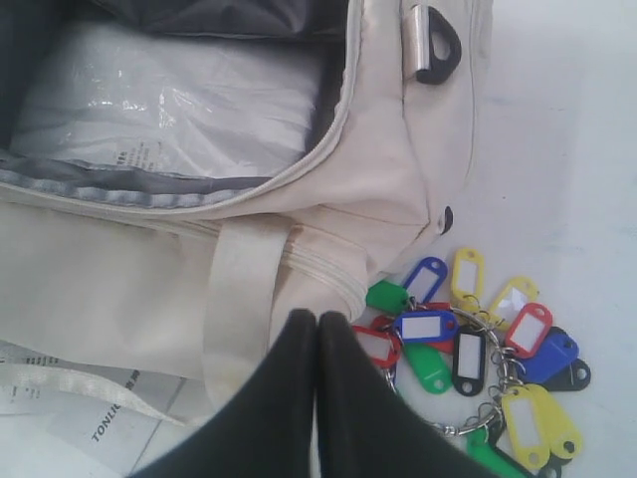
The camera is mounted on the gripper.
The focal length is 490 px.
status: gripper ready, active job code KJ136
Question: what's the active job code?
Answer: the active job code is KJ136.

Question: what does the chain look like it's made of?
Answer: it looks like metal.

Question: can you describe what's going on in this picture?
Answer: an open beige fabric bag lies on a pale surface, with a pile of colourful key tags and a metal chain beside it. a dark, blurry shape pokes up from the bottom edge, and there's a sheet with some printing on it at the lower left.

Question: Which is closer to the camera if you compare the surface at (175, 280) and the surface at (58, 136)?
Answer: The surface at (175, 280) is closer to the camera.

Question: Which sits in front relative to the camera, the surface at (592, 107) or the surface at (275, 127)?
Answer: The surface at (275, 127) is nearer the lens.

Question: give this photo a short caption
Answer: beige bag beside colourful key tags

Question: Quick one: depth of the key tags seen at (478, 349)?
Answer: 346 millimetres or so.

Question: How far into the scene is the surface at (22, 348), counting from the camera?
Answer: Depth: 336 millimetres.

